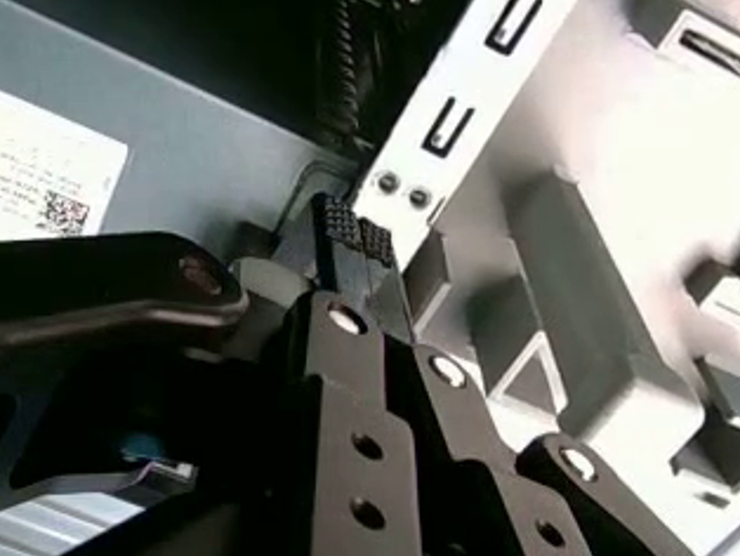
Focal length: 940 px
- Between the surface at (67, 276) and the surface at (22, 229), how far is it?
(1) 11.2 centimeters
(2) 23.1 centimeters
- 1
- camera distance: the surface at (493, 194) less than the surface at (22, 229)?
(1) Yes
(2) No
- 2
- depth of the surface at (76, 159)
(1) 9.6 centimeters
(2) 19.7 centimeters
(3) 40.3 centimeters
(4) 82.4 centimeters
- 2
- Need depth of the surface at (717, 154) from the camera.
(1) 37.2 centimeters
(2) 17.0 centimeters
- 1
